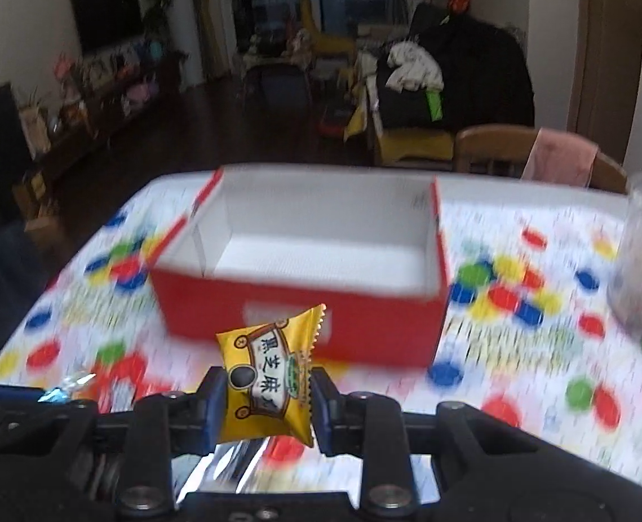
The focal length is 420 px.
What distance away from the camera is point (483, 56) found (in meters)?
1.773

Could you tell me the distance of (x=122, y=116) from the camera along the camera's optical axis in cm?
315.7

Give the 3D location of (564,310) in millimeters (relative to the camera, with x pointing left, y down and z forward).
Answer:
(-302, 56, 453)

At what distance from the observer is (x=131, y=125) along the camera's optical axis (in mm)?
3445

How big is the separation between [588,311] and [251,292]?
40.8cm

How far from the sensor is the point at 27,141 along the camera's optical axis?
6.818ft

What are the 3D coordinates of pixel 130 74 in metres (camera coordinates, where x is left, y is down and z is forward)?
(1.733, -1.790, 3.382)

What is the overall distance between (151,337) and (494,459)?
44.3 centimetres

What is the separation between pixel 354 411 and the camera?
10.1 centimetres

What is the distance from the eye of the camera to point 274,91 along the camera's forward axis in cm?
387.3

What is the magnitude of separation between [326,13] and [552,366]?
4924mm

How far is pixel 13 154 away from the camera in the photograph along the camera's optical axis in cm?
191.4

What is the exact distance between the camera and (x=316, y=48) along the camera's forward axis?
14.039 feet

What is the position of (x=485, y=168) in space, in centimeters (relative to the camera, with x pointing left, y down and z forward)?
(-40.3, -22.4, 95.6)

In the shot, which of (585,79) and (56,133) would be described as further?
(56,133)

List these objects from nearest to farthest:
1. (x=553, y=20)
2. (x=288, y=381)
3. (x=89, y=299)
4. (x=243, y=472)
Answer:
(x=288, y=381) → (x=243, y=472) → (x=89, y=299) → (x=553, y=20)

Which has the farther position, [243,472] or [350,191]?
[350,191]

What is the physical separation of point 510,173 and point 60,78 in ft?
10.727

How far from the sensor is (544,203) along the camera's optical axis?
652mm

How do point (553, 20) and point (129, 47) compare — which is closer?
point (553, 20)

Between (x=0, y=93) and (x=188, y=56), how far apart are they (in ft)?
9.523

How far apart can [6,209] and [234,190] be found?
215.8cm

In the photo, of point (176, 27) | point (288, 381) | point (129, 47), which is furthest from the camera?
point (176, 27)
